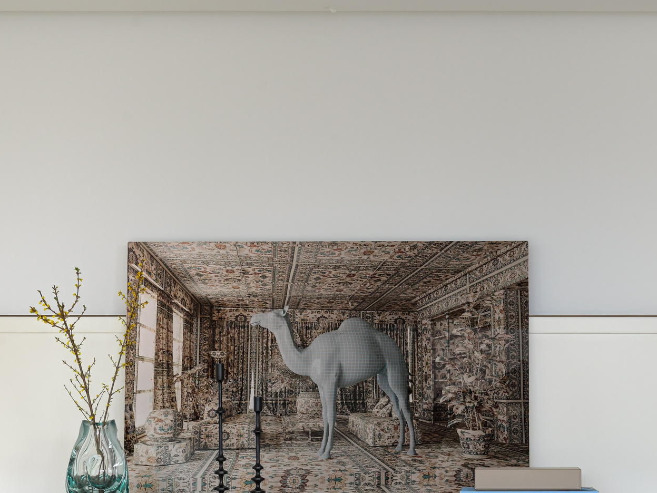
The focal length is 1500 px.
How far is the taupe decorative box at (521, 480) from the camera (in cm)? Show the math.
Opposite edges: (474, 478), (580, 478)
Actual size ≈ 33.8 cm
Size in pixels = 580 − 474 = 106 px
Depth = focal length × actual size ÷ size in pixels = 1500 × 33.8 ÷ 106 = 478.3 cm
